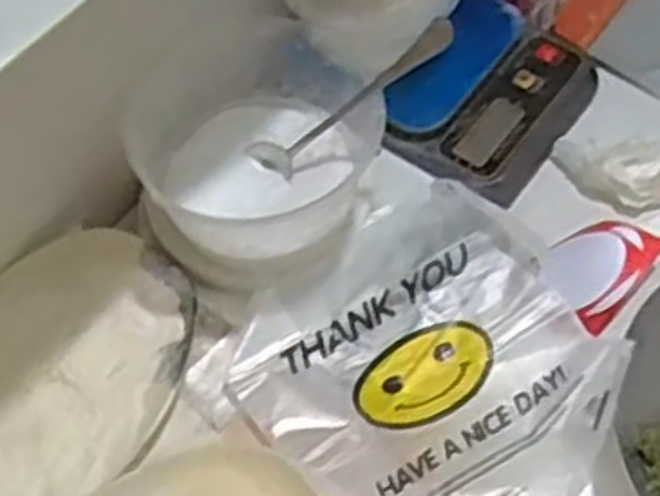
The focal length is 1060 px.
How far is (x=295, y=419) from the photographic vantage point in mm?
588

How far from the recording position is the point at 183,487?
0.55 m

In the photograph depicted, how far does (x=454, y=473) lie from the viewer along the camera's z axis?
22.71 inches

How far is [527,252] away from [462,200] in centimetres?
5.2

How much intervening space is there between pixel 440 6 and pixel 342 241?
0.17 m

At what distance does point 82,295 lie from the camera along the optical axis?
63.2 centimetres

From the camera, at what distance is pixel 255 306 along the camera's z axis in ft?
2.05

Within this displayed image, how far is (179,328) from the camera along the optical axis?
0.61 metres

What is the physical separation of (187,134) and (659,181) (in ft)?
0.99

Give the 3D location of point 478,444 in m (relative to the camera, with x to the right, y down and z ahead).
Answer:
(0.083, 0.109, 0.594)

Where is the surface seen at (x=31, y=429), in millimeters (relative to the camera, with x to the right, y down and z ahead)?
(-165, 101, 593)

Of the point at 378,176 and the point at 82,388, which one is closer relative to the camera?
the point at 82,388

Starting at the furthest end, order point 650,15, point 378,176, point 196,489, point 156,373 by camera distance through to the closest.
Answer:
1. point 650,15
2. point 378,176
3. point 156,373
4. point 196,489

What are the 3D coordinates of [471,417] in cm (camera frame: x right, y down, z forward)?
(8.0, 9.6, 60.7)

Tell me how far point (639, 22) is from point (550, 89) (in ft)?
0.56

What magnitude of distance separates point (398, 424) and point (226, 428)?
0.10m

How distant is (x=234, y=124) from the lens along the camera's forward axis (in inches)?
25.73

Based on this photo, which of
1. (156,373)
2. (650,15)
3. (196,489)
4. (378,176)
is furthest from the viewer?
(650,15)

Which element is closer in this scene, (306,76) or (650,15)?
(306,76)

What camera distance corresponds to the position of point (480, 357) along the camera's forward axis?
2.052ft

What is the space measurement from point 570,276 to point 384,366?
0.13 meters

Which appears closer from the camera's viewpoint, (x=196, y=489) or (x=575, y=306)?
(x=196, y=489)

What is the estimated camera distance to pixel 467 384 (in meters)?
0.62
